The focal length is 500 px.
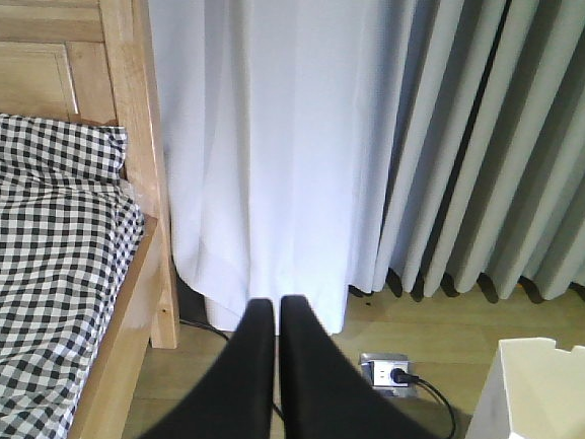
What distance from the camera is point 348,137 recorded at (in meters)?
1.017

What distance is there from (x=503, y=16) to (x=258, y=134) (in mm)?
534

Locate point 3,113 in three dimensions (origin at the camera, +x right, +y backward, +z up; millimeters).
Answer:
(-515, -884, 190)

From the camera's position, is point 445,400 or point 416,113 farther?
point 445,400

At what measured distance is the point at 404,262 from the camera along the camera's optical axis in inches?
55.50

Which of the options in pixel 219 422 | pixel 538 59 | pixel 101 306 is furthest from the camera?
pixel 538 59

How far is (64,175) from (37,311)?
0.995 feet

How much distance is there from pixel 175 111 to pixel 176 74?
0.072 meters

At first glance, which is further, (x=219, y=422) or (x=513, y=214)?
(x=513, y=214)

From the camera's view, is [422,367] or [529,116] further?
[422,367]

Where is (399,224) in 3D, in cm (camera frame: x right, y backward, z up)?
(27.2, -129.3, -1.3)

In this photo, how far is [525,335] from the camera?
138.9 cm

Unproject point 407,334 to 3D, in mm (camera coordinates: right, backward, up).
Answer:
(302, -1362, -303)

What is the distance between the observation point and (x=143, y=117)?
0.891m

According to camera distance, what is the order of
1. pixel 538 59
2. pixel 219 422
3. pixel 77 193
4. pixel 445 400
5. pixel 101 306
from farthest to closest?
1. pixel 445 400
2. pixel 538 59
3. pixel 77 193
4. pixel 101 306
5. pixel 219 422

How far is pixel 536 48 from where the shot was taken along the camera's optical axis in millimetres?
1070

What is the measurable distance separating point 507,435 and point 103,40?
0.813 metres

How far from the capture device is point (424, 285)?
4.613 feet

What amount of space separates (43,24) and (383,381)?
3.340 feet

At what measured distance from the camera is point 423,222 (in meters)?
1.299

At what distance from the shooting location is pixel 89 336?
2.156ft

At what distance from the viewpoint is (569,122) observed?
45.02 inches

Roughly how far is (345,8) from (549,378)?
0.683 meters
